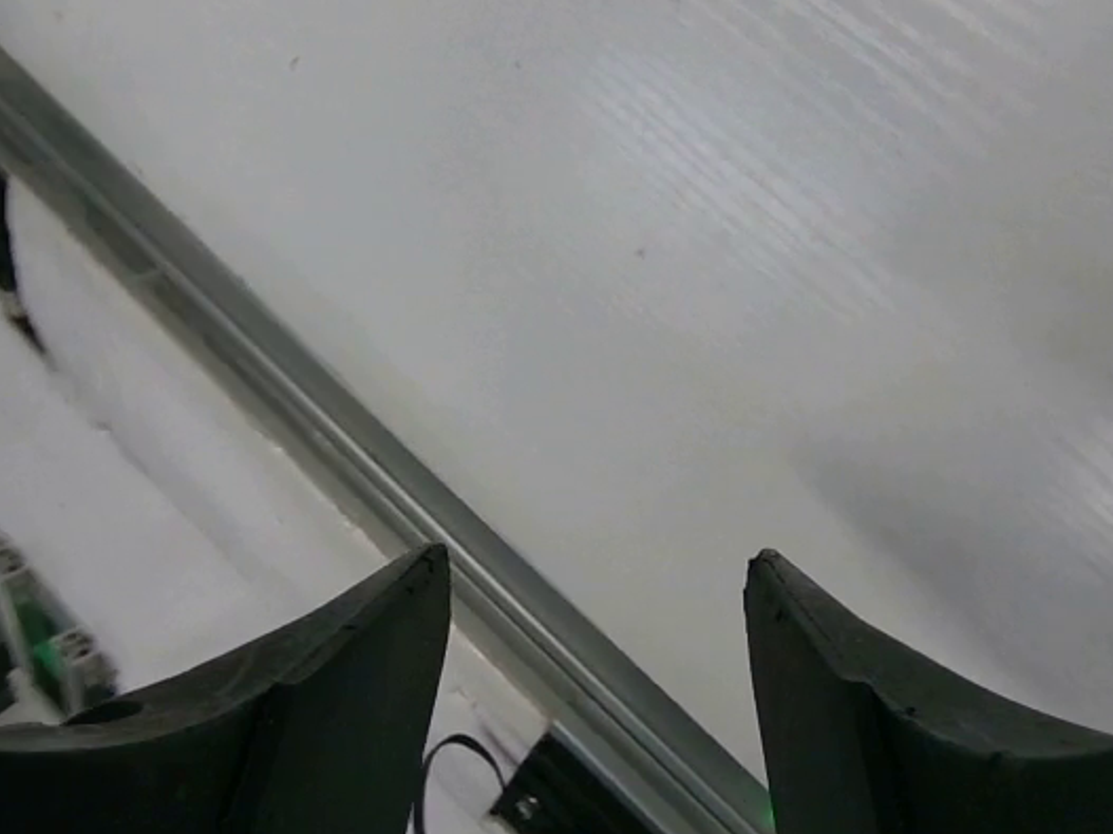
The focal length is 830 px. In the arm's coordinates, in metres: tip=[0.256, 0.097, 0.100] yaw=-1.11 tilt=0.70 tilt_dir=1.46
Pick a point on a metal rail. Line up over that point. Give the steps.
Metal rail: pixel (685, 786)
Spot straight below the gripper: (812, 392)
Offset right in the picture ≈ -0.034 m
Offset up in the picture ≈ -0.179 m
Picture right, in the arm's axes = (cos(yaw), sin(yaw)) = (cos(-1.11), sin(-1.11)) = (0.445, -0.896)
Picture up, in the arm's axes = (-sin(yaw), cos(yaw)) = (0.896, 0.445)
Move = offset right * picture right + offset up * picture up = -0.034 * (0.445, -0.896) + (-0.179) * (0.896, 0.445) = (-0.176, -0.049) m
New position = tip + move = (0.256, 0.097) + (-0.176, -0.049) = (0.080, 0.048) m
Length of the move = sqrt((-0.176)^2 + (-0.049)^2) = 0.183 m
Already lined up (within 0.02 m)? 0.183 >= 0.02, so no
